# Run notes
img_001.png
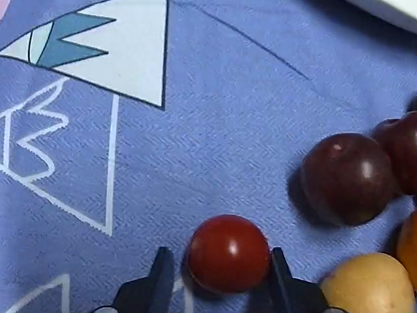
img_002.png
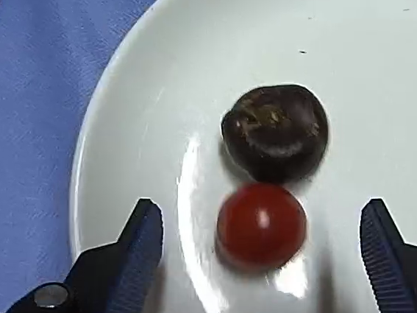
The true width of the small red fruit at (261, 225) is 30mm.
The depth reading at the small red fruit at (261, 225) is 142mm.
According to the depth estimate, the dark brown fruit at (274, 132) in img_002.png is 160mm from the camera.
